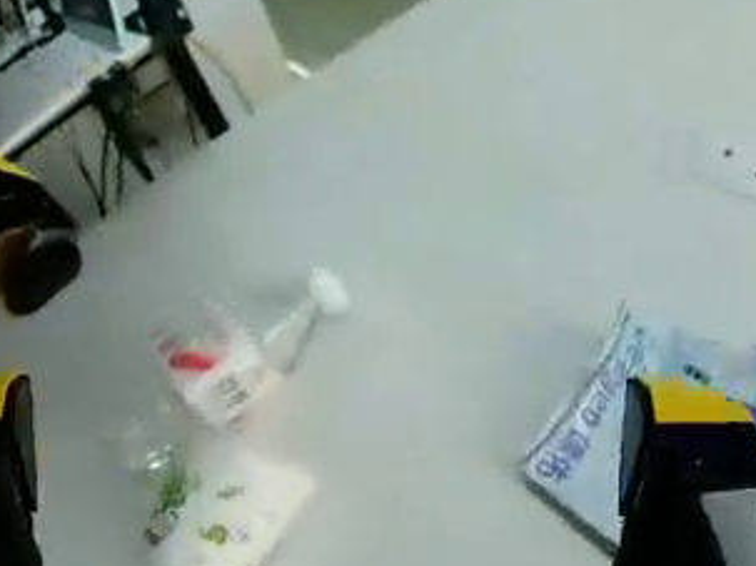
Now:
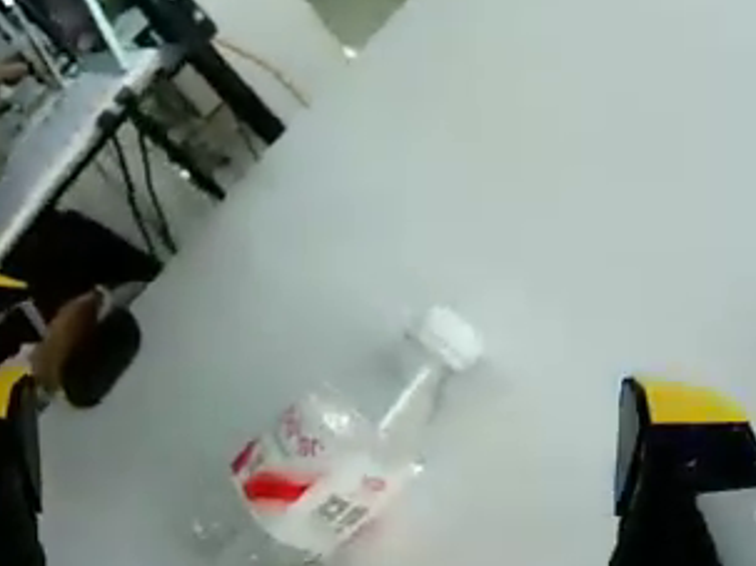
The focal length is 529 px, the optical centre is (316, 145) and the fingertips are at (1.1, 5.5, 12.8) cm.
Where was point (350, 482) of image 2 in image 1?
[243, 368]
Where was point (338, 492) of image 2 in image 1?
[234, 372]
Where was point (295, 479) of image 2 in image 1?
[207, 357]
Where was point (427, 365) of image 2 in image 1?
[306, 305]
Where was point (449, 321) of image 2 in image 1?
[327, 279]
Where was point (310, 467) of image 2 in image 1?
[219, 350]
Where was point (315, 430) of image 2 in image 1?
[226, 327]
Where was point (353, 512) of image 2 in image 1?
[239, 393]
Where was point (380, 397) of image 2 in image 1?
[269, 320]
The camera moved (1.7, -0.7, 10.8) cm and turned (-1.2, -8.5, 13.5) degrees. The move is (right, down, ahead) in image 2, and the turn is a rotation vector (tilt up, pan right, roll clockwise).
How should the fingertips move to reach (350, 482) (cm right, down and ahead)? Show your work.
Same point in image 1: (243, 368)
Lens distortion: too large to triangulate
Estimated depth: about 16.7 cm
Right of the camera: about 1.2 cm
Down from the camera: about 12.5 cm
Offset = (right, down, depth) - fingertips = (1.2, 12.5, 16.7) - (1.1, 5.5, 12.8) = (0.1, 7.0, 3.9) cm
Would closing now pinch that exact spot? no
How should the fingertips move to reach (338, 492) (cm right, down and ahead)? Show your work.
Same point in image 1: (234, 372)
Lens distortion: too large to triangulate
Estimated depth: about 16.5 cm
Right of the camera: about 0.8 cm
Down from the camera: about 12.9 cm
Offset = (right, down, depth) - fingertips = (0.8, 12.9, 16.5) - (1.1, 5.5, 12.8) = (-0.3, 7.4, 3.7) cm
Would closing now pinch that exact spot? no
